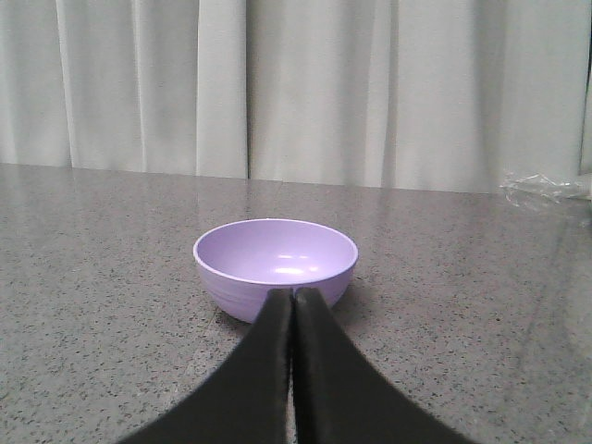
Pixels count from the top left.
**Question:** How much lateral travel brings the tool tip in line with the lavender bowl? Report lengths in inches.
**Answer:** Left 1.6 inches

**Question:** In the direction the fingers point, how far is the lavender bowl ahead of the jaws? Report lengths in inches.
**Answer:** About 10.8 inches

